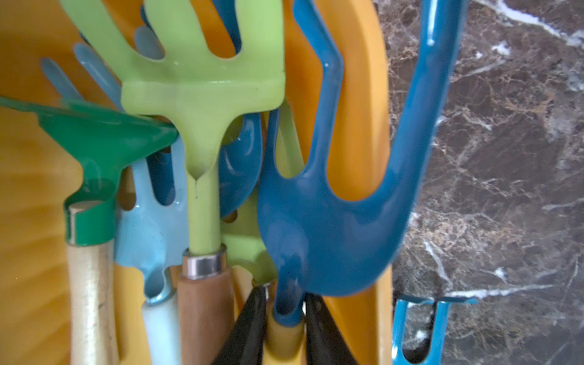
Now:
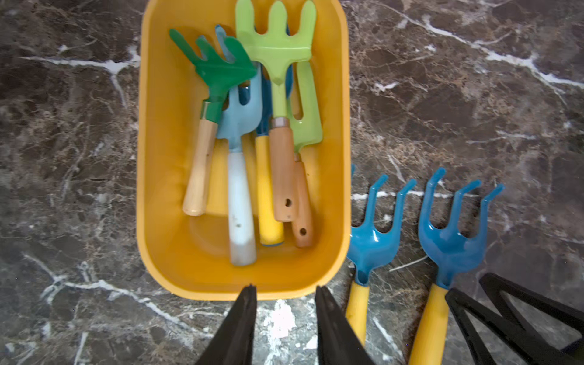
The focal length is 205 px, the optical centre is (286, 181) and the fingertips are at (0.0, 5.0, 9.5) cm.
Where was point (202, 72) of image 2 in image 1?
[57, 131]
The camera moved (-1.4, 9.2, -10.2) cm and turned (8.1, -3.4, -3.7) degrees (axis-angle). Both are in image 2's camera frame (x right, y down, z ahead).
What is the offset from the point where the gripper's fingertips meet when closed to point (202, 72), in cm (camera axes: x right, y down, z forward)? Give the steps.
Match in image 1: (57, 131)
Lens distortion: small
Corrected for the turn = (57, 131) rotated by (-8.1, 3.4, 3.7) degrees = (91, 150)
Disparity in x = 91 - 202 = -111 px
Pixels from centre = 91 - 286 = -195 px
Depth = (focal length * move right - pixels from centre * move ahead) / disparity = (205 * (-1.4) - (-195) * (-10.2)) / (-111) = (-287 - 1989) / (-111) = -2276 / (-111) = 20.5 cm
Right of the camera: about -8.5 cm
Down from the camera: about -10.2 cm
Offset = (right, down, depth) - fingertips = (-8.5, -10.2, 20.5) - (0.0, 5.0, 9.5) = (-8.5, -15.2, 11.0) cm
Between the fingers? no
